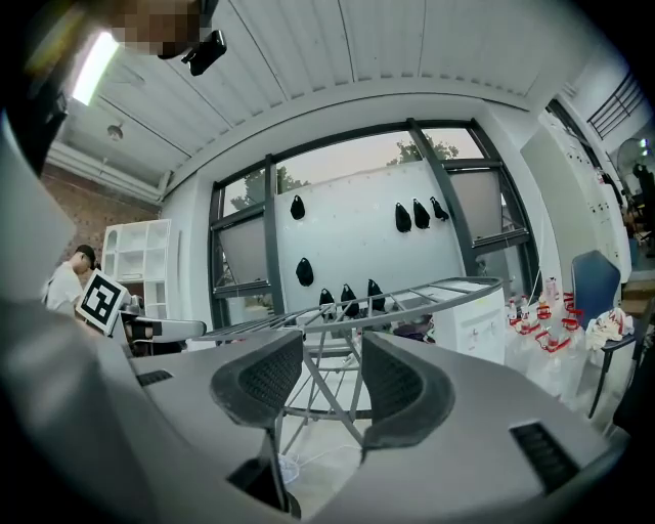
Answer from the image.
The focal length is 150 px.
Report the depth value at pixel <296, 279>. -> 1.41 m.
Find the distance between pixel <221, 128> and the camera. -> Close to 1.30 m.
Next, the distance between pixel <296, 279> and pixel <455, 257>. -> My estimate is 1.44 m.
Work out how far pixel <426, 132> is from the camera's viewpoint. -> The depth is 1.34 m.
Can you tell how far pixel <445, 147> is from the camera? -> The depth is 1.28 m.
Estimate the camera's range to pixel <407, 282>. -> That's 1.19 m.
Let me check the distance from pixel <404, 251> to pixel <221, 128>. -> I get 2.39 m.
